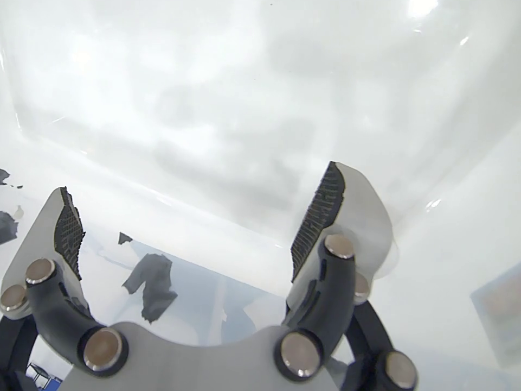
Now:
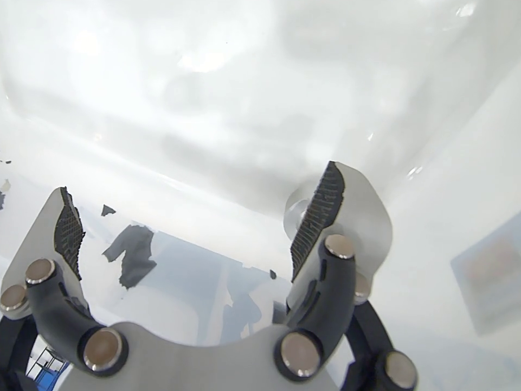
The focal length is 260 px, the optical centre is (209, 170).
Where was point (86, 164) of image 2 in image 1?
[98, 188]
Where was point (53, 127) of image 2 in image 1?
[65, 150]
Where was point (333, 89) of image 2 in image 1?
[357, 127]
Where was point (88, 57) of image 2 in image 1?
[110, 85]
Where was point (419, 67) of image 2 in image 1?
[442, 109]
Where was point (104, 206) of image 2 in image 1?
[121, 234]
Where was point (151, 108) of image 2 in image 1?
[172, 136]
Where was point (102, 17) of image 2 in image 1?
[129, 48]
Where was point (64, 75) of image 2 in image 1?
[83, 101]
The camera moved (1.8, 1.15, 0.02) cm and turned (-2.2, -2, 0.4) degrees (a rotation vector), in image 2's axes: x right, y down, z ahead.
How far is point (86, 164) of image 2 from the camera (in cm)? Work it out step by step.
Same point in image 1: (98, 188)
Lens distortion: small
Without the rotation = (98, 188) rotated by (2.2, 2, -0.4) degrees = (109, 179)
Disparity in x = 109 - 86 = 23 px
Pixels from centre = 109 - 209 = -100 px
Depth = (focal length * move right - pixels from centre * move ahead) / disparity = (260 * 1.8 - (-100) * 0.02) / 23 = (468 - (-2)) / 23 = 470 / 23 = 20.4 cm
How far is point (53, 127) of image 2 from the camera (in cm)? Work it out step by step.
Same point in image 1: (65, 150)
Lens distortion: small
Without the rotation = (65, 150) rotated by (2.2, 2, -0.4) degrees = (76, 141)
Disparity in x = 76 - 53 = 23 px
Pixels from centre = 76 - 209 = -133 px
Depth = (focal length * move right - pixels from centre * move ahead) / disparity = (260 * 1.8 - (-133) * 0.02) / 23 = (468 - (-2.66)) / 23 = 470.66 / 23 = 20.5 cm
